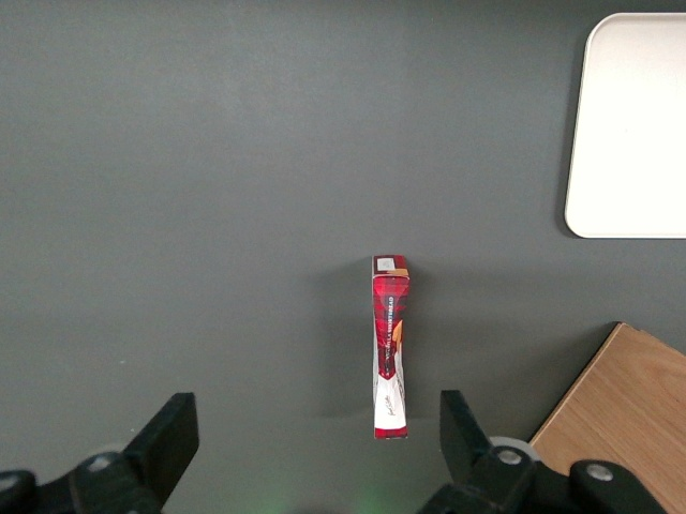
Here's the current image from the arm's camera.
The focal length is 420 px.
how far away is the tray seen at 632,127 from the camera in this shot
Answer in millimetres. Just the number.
518
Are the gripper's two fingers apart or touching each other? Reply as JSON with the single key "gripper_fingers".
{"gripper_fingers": "apart"}
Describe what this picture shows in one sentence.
A narrow red plaid and white package sits on a plain grey surface, with part of a white tray-like object at the upper right, a wooden piece at the lower right, and two black gripper fingers at the bottom.
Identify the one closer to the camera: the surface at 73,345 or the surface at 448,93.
surface at 448,93
